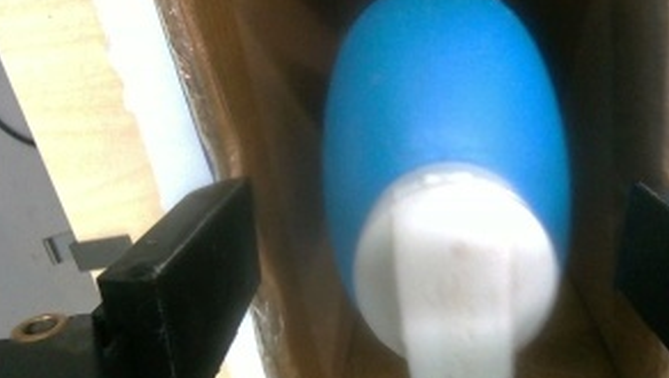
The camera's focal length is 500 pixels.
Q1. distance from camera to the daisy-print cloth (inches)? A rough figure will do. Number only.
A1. daisy-print cloth not found

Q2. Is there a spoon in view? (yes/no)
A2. no

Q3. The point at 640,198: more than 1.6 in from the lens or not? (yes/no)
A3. yes

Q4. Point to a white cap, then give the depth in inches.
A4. 445,205, 3 in

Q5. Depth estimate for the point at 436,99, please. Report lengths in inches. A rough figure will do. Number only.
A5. 4

